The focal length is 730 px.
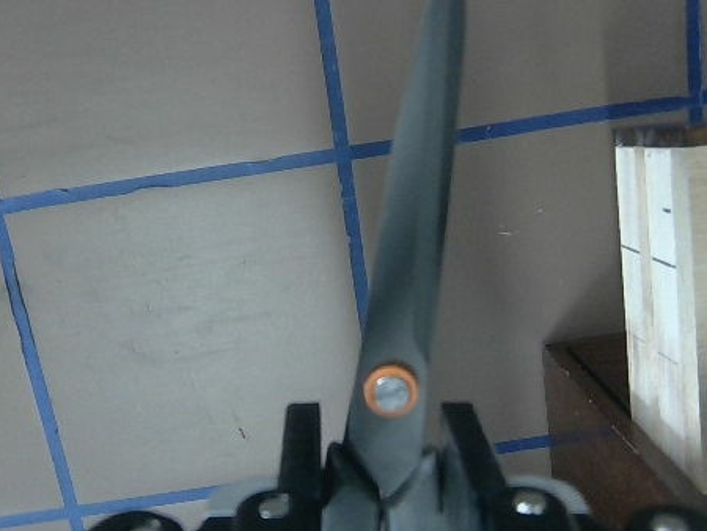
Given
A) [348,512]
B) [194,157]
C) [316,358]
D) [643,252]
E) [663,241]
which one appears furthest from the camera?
[316,358]

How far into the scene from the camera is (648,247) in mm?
381

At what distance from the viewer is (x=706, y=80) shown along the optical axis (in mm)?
493

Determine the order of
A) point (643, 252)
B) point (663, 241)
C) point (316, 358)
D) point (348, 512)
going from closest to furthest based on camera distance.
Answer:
1. point (348, 512)
2. point (663, 241)
3. point (643, 252)
4. point (316, 358)

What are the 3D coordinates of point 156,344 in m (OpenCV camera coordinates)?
(-0.141, 0.057, 0.518)

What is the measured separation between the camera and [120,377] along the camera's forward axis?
20.56 inches

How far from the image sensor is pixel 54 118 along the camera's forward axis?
1.548 feet

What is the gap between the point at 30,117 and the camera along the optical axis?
470 mm

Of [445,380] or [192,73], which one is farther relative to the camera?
[445,380]

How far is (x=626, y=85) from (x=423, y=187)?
40.2 centimetres

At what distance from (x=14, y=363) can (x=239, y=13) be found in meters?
0.293

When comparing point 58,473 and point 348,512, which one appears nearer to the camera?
point 348,512

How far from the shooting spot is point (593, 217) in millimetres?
512

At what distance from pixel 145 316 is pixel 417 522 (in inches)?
15.77

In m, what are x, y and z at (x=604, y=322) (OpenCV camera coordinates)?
(0.181, 0.041, 0.534)

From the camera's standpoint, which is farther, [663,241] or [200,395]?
[200,395]

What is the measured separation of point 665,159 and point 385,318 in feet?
0.848

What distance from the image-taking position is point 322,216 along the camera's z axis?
501 millimetres

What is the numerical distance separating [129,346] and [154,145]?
0.477 ft

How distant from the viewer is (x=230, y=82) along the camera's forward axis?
473 millimetres

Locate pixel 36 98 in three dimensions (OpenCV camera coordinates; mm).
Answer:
(-209, -110, 467)

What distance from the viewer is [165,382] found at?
52.5cm

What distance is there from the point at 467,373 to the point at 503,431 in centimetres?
5.5
